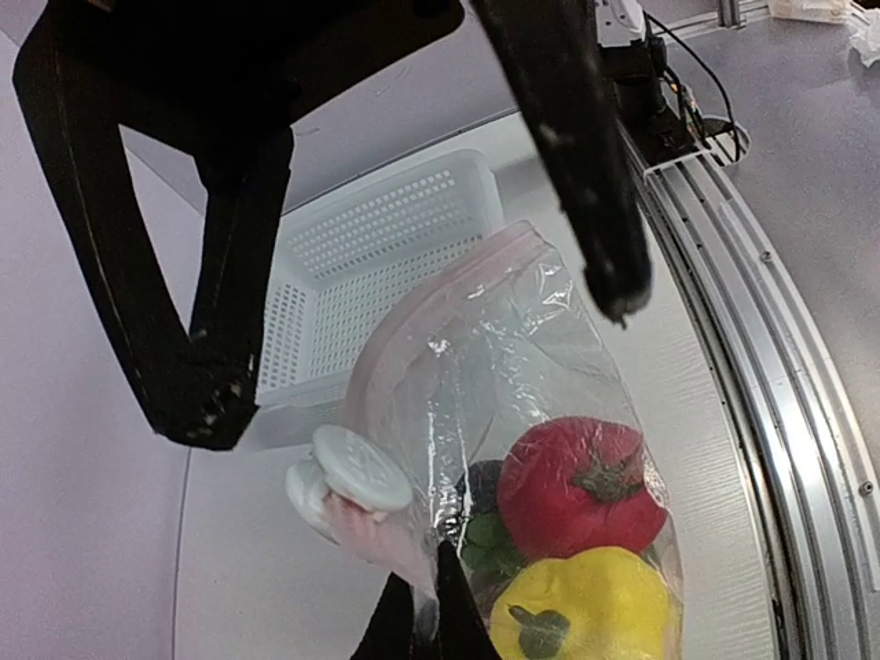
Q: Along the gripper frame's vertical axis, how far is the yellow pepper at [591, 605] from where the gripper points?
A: It's 2.5 in down.
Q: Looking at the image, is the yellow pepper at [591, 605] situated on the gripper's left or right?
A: Right for the yellow pepper at [591, 605].
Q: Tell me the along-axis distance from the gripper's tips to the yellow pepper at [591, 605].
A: Something like 0.8 in.
